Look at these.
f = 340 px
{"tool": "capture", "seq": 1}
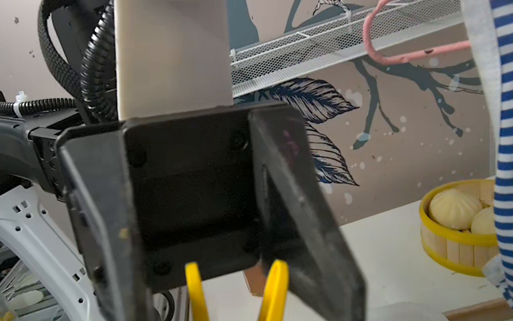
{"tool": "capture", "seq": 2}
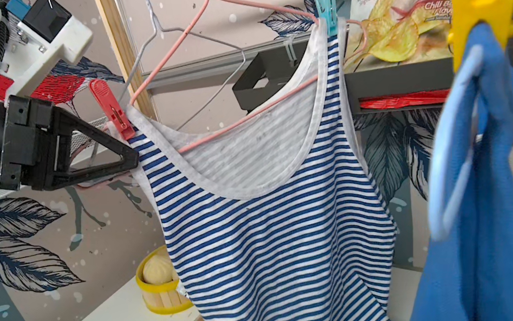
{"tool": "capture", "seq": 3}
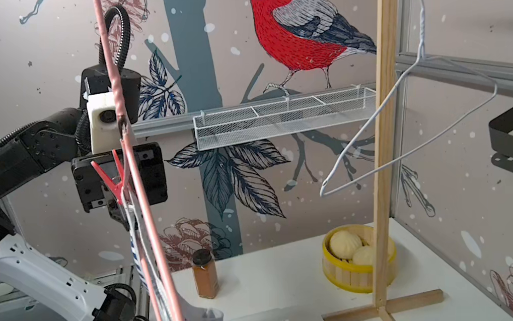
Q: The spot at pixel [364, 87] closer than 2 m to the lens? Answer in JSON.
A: {"value": true}
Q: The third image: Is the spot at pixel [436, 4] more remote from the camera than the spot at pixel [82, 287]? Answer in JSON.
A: {"value": true}
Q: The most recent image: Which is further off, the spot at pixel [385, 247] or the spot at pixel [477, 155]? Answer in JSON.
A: {"value": "spot at pixel [477, 155]"}
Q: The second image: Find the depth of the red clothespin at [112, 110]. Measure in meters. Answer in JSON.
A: {"value_m": 0.320}
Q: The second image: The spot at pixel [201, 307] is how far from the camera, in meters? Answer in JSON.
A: {"value_m": 0.366}
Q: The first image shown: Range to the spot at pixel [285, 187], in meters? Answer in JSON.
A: {"value_m": 0.121}
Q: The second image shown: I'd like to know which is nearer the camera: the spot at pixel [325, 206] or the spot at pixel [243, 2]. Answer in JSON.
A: {"value": "spot at pixel [325, 206]"}
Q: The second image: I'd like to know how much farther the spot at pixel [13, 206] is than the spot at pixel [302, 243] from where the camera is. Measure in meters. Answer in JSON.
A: {"value_m": 0.274}
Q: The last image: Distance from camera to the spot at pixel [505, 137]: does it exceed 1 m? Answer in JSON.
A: {"value": false}
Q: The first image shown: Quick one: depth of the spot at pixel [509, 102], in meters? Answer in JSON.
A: {"value_m": 0.201}
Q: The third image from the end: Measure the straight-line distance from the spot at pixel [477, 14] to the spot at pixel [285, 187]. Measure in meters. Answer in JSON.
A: {"value_m": 0.153}
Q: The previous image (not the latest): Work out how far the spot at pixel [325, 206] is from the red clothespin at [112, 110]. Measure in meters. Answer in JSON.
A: {"value_m": 0.246}
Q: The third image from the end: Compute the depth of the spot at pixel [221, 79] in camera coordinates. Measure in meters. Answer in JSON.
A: {"value_m": 0.142}
